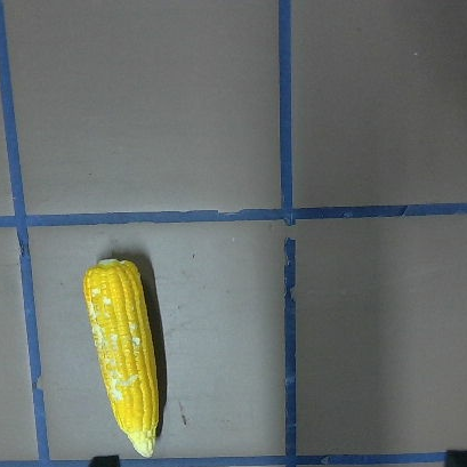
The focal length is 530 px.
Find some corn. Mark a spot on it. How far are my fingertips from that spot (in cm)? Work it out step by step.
Where the fingertips would meet: pixel (278, 466), depth ~ 16.0 cm
Corn: pixel (113, 288), depth ~ 43.6 cm
Ahead = object depth - fingertip depth = 43.6 - 16.0 = 27.6 cm
Right of the fingertips ~ -11.4 cm
Down from the fingertips ~ -4.7 cm
Straight-line distance = sqrt(ahead**2 + right**2 + down**2) = sqrt(27.6**2 + (-11.4)**2 + (-4.7)**2) = 30.2 cm
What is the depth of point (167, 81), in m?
0.449
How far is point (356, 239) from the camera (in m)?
0.472
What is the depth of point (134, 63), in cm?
44.6
